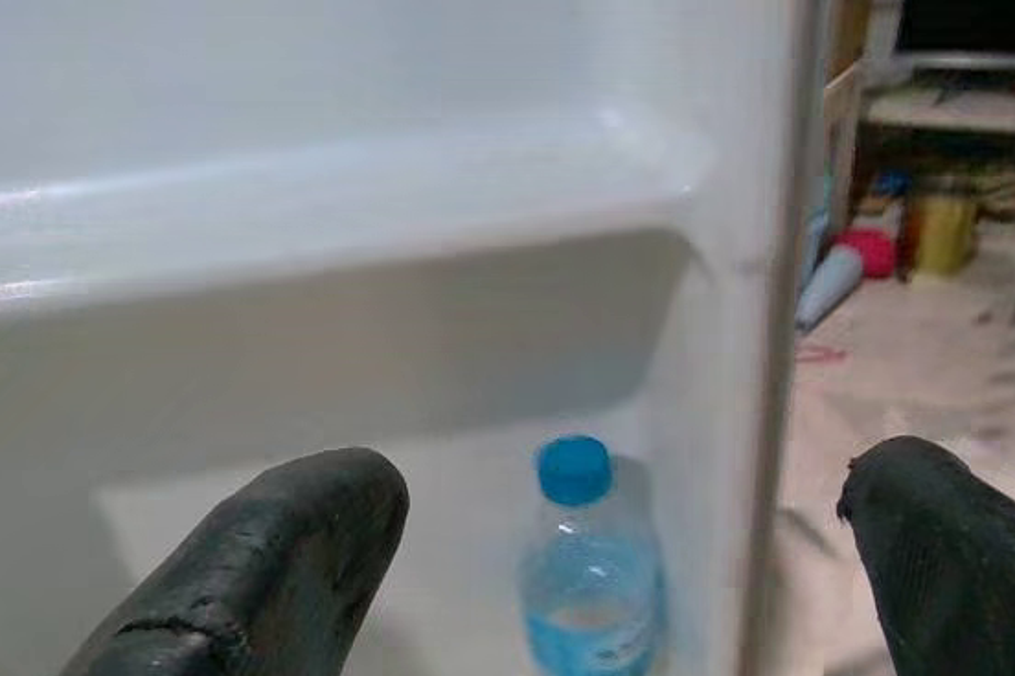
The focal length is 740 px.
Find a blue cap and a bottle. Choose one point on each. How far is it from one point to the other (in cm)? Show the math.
Blue cap: pixel (572, 463), depth ≈ 29.2 cm
Bottle: pixel (589, 579), depth ≈ 31.5 cm
Difference in the image plane ≈ 5.1 cm
Depth difference = 31.5 − 29.2 = 2.3 cm
Straight-line distance = √(difference in the image plane² + depth difference²) = √(5.1² + 2.3²) = 5.6 cm
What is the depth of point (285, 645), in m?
0.069
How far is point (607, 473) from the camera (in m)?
0.289
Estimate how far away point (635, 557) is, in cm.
31.3
